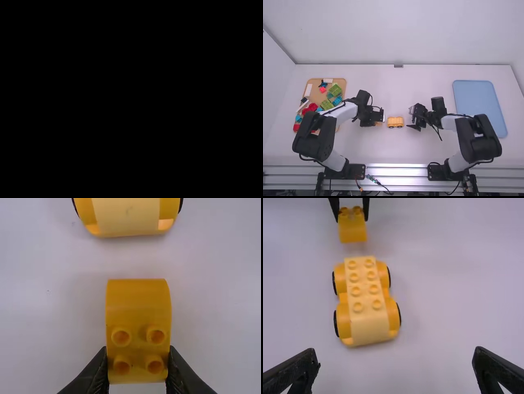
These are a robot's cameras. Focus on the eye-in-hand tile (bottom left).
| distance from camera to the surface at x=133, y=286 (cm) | 8.0 |
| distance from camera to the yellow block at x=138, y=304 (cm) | 7.4 |
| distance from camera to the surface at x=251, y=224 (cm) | 10.6 |
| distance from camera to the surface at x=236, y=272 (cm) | 11.0 |
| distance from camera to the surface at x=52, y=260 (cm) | 11.4 |
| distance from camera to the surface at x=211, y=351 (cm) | 11.8 |
